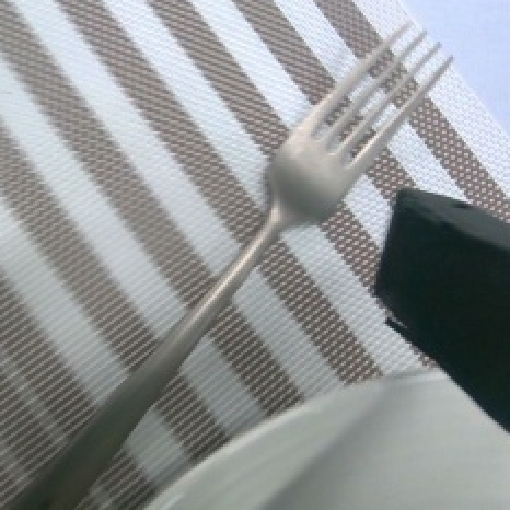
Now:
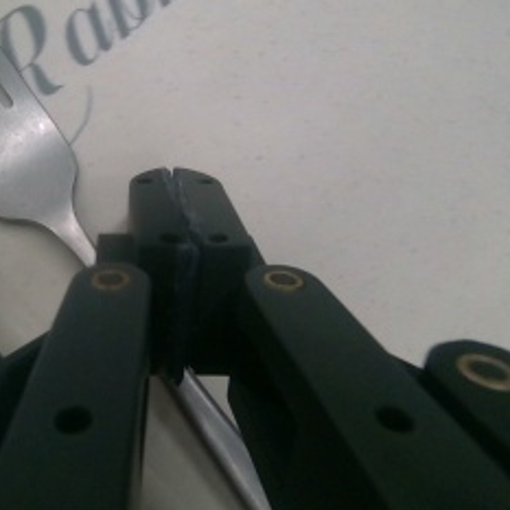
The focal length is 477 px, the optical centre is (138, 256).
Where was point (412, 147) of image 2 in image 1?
out of view
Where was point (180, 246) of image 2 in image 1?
moved
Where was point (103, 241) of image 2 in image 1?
on the gripper
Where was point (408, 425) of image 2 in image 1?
on the gripper
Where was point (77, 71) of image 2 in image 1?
out of view
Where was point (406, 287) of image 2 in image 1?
out of view
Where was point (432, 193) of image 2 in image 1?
out of view
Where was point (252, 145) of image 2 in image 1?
out of view
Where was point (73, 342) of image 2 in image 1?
on the gripper
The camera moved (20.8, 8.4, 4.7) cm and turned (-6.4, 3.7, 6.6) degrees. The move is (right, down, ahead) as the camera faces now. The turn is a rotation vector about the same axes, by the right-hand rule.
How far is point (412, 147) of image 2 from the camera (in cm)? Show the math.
Match in image 1: out of view, so can't triangulate
Estimated depth ~ 12.4 cm
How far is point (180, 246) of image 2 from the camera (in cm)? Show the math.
Match in image 1: it moved, so can't triangulate
Estimated depth ~ 8.2 cm
